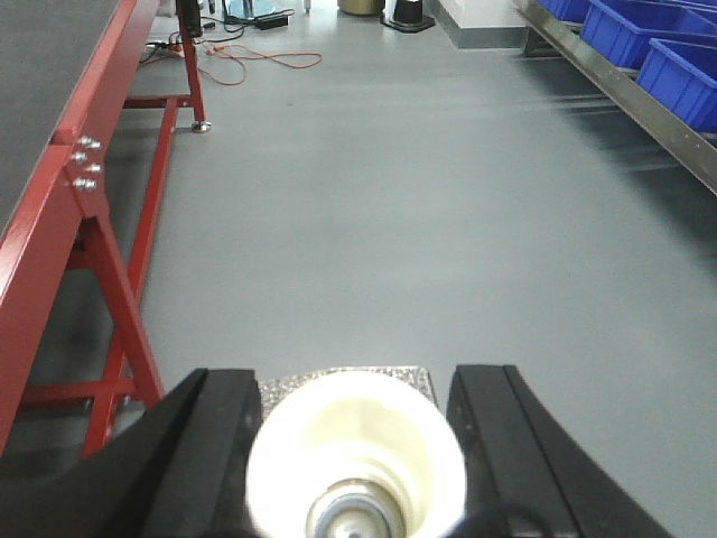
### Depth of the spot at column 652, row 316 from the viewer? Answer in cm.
~161.1cm.

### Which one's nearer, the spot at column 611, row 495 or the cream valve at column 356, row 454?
The spot at column 611, row 495.

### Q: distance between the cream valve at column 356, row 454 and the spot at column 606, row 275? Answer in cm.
~171.3cm.

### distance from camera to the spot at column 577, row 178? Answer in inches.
~82.9in.

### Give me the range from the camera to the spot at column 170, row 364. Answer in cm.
~138.3cm.

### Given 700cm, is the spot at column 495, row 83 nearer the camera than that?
Yep.

